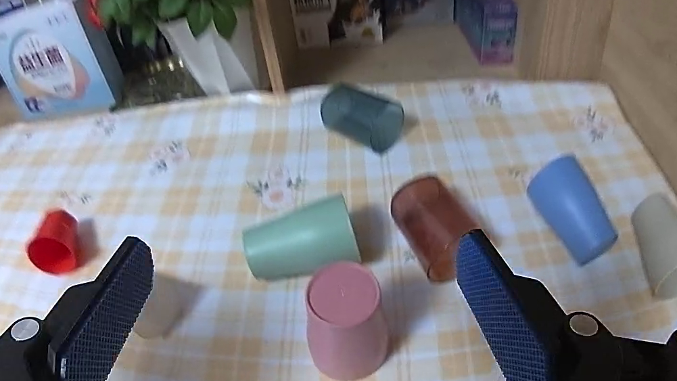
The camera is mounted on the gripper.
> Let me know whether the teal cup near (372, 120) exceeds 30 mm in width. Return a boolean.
True
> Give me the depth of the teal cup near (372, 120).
497 mm
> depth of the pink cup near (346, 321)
257 mm
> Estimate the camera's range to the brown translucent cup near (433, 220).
362 mm
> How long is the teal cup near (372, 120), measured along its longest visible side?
110 mm
